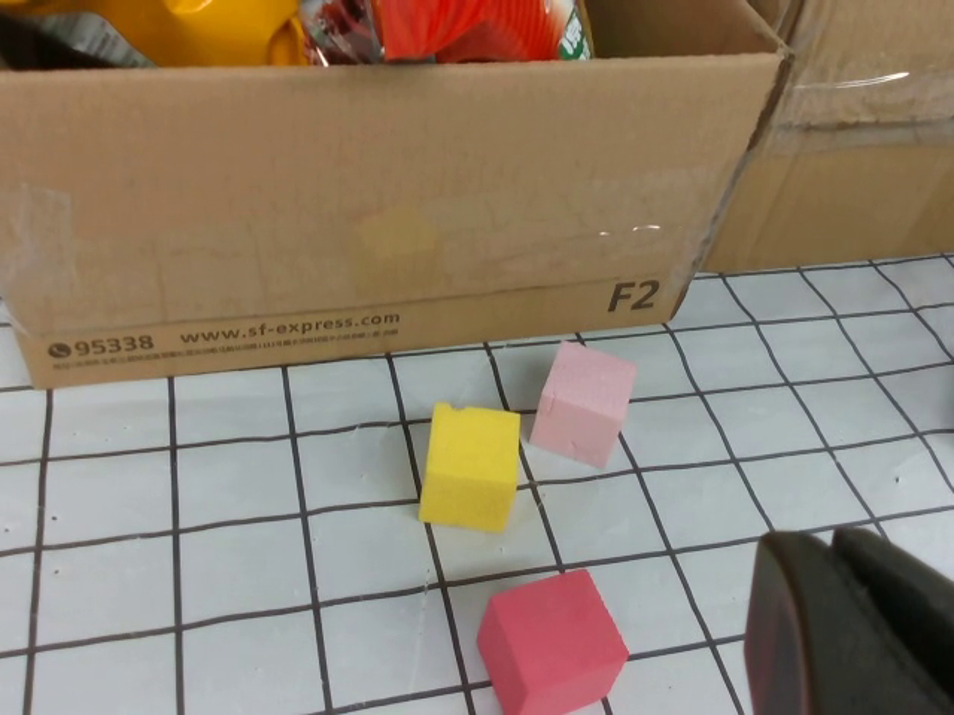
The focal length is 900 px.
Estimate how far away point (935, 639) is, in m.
0.087
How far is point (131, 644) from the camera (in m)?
0.330
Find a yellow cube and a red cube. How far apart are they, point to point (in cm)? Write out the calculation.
Yellow cube: pixel (474, 443), depth ≈ 36.8 cm
Red cube: pixel (555, 651), depth ≈ 31.0 cm
Gap across the image ≈ 7.2 cm
Depth gap = 36.8 − 31.0 = 5.8 cm
Total distance = √(gap across the image² + depth gap²) = √(7.2² + 5.8²) = 9.2 cm
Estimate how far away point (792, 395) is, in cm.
46.6
